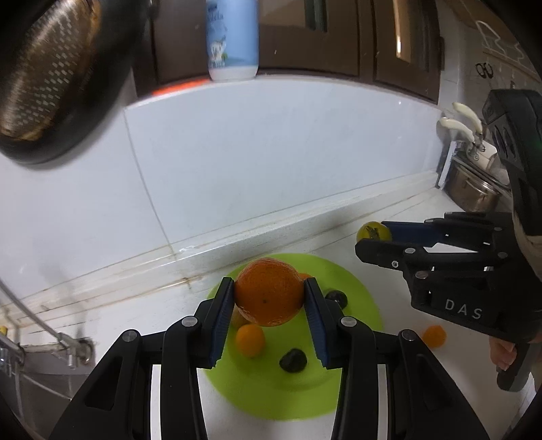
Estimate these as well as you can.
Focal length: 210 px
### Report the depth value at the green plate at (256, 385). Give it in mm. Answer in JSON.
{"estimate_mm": 171}

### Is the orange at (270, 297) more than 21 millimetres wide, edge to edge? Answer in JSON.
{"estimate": true}

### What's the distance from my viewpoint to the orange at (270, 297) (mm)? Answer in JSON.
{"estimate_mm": 98}

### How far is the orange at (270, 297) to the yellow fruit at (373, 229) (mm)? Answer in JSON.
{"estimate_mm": 92}

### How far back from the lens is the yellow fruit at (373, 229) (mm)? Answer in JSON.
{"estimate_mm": 138}

